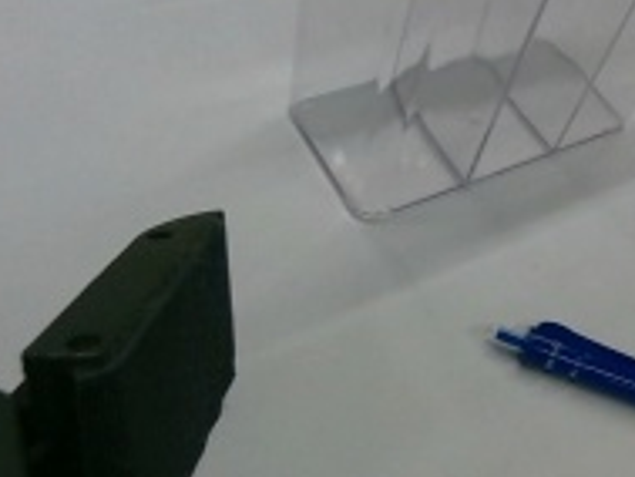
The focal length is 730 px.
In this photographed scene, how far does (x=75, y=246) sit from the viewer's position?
22.6cm

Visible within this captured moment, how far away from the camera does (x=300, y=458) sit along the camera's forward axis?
0.20 meters

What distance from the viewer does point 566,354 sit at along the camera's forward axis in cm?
21.1

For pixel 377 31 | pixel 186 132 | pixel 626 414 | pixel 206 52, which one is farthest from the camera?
pixel 206 52

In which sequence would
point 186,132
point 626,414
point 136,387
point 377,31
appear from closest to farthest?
point 136,387, point 377,31, point 626,414, point 186,132

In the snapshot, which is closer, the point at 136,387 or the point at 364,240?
the point at 136,387

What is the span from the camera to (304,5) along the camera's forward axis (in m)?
0.23

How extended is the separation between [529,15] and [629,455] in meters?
0.13

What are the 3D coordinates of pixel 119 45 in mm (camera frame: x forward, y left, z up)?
(277, 72, 72)

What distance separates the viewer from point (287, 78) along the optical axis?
27.6 cm

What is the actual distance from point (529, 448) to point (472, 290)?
5.2 centimetres

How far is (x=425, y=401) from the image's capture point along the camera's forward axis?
0.683ft

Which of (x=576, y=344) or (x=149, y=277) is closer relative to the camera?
(x=149, y=277)

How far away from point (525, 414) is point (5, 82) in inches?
8.01

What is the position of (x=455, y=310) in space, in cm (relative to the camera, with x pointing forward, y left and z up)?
(22.6, -4.4, -2.3)

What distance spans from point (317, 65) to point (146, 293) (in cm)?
16.5

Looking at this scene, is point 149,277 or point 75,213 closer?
point 149,277

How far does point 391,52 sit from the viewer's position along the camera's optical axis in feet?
0.62

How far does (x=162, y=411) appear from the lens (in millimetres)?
78

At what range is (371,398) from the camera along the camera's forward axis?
0.680 ft

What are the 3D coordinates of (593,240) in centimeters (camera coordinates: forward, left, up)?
(24.7, -9.7, -0.1)

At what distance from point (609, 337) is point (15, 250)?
0.599 feet
